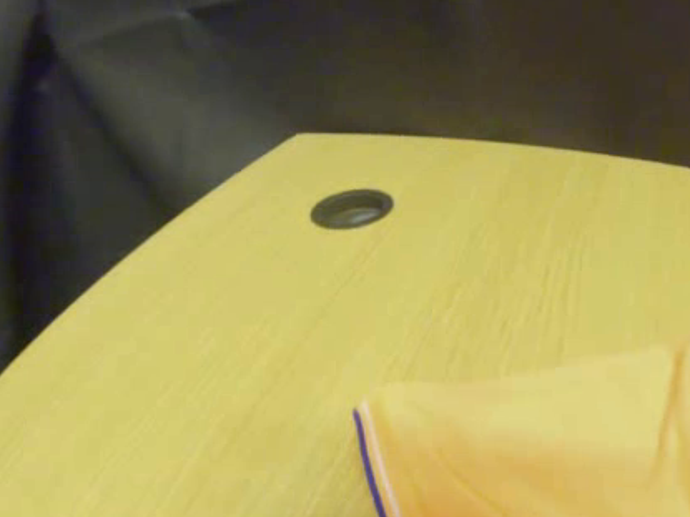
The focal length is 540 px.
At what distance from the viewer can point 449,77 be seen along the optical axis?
435 mm

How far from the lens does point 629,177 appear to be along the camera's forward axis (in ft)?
1.196

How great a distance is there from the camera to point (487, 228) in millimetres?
322

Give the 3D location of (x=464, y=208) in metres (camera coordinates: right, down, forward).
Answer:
(0.078, -0.039, 0.349)

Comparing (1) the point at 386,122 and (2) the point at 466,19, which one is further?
(1) the point at 386,122

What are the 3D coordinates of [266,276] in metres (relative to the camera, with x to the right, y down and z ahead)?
(-0.047, 0.011, 0.313)

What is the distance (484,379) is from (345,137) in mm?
361

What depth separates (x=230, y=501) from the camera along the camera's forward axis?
179 mm

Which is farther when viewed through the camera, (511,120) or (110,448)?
(511,120)

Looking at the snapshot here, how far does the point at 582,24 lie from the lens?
0.355 metres

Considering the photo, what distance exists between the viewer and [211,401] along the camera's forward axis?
229 mm

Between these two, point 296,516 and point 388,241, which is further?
point 388,241

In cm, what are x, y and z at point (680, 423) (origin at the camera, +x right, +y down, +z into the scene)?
(12.5, 6.9, 16.1)

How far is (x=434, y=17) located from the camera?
40.9cm

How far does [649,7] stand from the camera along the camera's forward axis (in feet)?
1.050

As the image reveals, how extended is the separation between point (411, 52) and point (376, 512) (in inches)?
16.17

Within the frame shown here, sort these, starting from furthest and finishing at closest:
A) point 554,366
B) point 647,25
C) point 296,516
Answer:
point 647,25, point 554,366, point 296,516

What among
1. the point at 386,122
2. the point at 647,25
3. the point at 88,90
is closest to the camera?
the point at 647,25

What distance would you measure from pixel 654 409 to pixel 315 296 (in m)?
0.182

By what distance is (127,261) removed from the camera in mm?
366

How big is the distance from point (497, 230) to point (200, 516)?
0.245m

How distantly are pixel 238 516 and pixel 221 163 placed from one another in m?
0.493

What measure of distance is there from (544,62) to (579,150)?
93 millimetres
